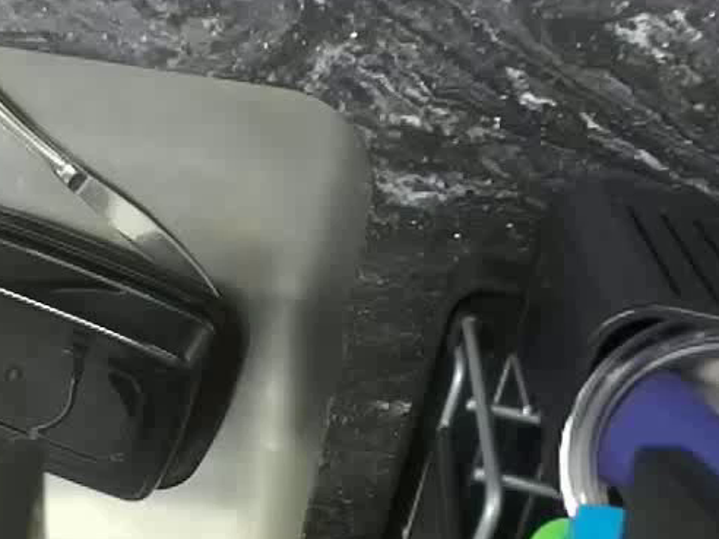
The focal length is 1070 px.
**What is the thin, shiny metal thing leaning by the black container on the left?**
It looks like a table knife.

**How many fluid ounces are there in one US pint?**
There are 16 US fluid ounces in one US pint.

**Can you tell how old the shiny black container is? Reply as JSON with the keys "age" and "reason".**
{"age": null, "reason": "I can't tell its age from a photo."}

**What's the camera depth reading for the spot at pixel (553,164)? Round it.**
44 cm

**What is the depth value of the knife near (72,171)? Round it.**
60 cm

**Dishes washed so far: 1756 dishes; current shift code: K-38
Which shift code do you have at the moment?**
The current shift code is K-38.

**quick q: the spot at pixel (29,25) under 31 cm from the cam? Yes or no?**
no

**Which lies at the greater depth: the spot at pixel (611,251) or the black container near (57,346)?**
the black container near (57,346)

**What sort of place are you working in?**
At a kitchen sink

